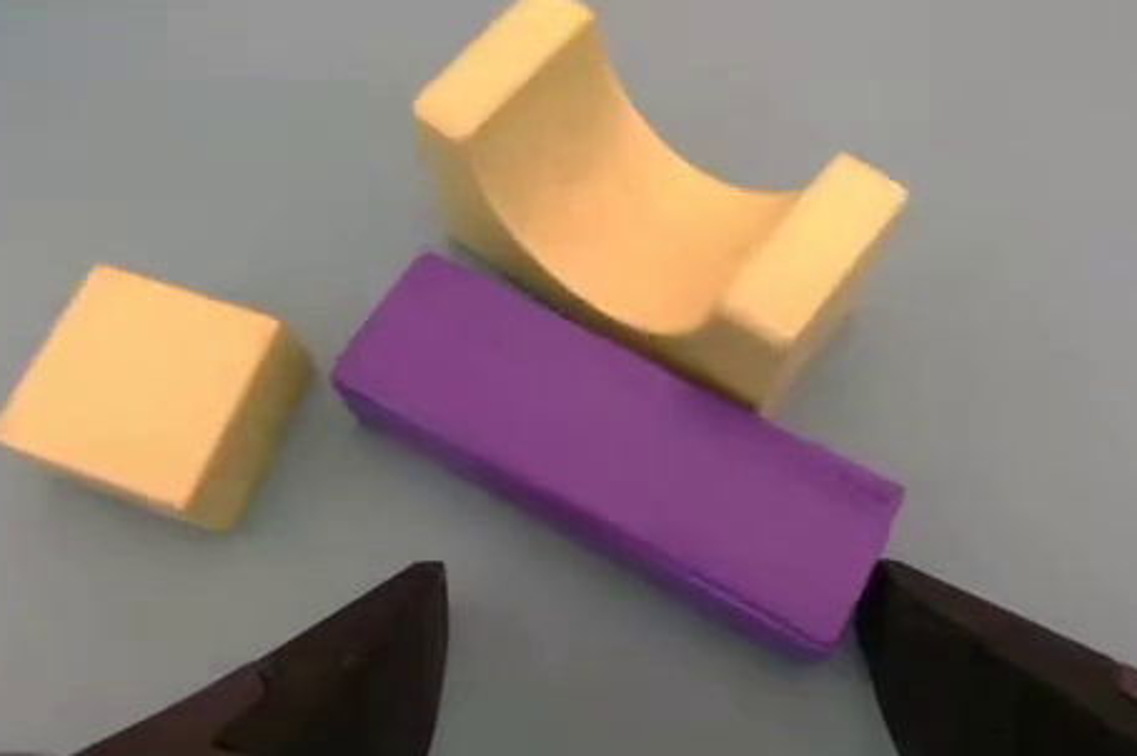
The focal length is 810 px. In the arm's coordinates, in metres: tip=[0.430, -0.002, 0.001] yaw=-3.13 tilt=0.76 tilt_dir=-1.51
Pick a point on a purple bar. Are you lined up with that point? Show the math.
Purple bar: at (614, 451)
Where the gripper would land if lowered vertically: (648, 591)
Gap right in the image ≈ -0.004 m
Gap up in the image ≈ 0.015 m
Image right, in the arm's axes = (cos(yaw), sin(yaw)) = (cos(-3.13), sin(-3.13)) = (-1.000, -0.012)
Image up, in the arm's axes = (-sin(yaw), cos(yaw)) = (0.012, -1.000)
Move = gap right × image right + gap up × image up = -0.004 × (-1.000, -0.012) + 0.015 × (0.012, -1.000) = (0.004, -0.015) m
Goal = tip + move = (0.430, -0.002) + (0.004, -0.015) = (0.434, -0.017) m
Length of the move = √(0.004² + (-0.015)²) = 0.016 m
Lined up (within 0.02 m)? 0.016 < 0.02, so yes
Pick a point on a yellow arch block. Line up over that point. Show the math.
Yellow arch block: at (649, 204)
Where the gripper would land if lowered vertically: (648, 591)
Gap right in the image ≈ 0.002 m
Gap up in the image ≈ 0.055 m
Image right, in the arm's axes = (cos(yaw), sin(yaw)) = (cos(-3.13), sin(-3.13)) = (-1.000, -0.012)
Image up, in the arm's axes = (-sin(yaw), cos(yaw)) = (0.012, -1.000)
Move = gap right × image right + gap up × image up = 0.002 × (-1.000, -0.012) + 0.055 × (0.012, -1.000) = (-0.001, -0.055) m
Goal = tip + move = (0.430, -0.002) + (-0.001, -0.055) = (0.429, -0.057) m
Length of the move = √((-0.001)² + (-0.055)²) = 0.055 m
Lined up to begin with (within 0.02 m)? 0.055 ≥ 0.02, so no
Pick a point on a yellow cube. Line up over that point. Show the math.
Yellow cube: at (151, 396)
Where the gripper would land if lowered vertically: (648, 591)
Gap right in the image ≈ -0.066 m
Gap up in the image ≈ 0.024 m
Image right, in the arm's axes = (cos(yaw), sin(yaw)) = (cos(-3.13), sin(-3.13)) = (-1.000, -0.012)
Image up, in the arm's axes = (-sin(yaw), cos(yaw)) = (0.012, -1.000)
Move = gap right × image right + gap up × image up = -0.066 × (-1.000, -0.012) + 0.024 × (0.012, -1.000) = (0.066, -0.023) m
Goal = tip + move = (0.430, -0.002) + (0.066, -0.023) = (0.496, -0.025) m
Length of the move = √(0.066² + (-0.023)²) = 0.070 m
Lined up to begin with (within 0.02 m)? 0.070 ≥ 0.02, so no
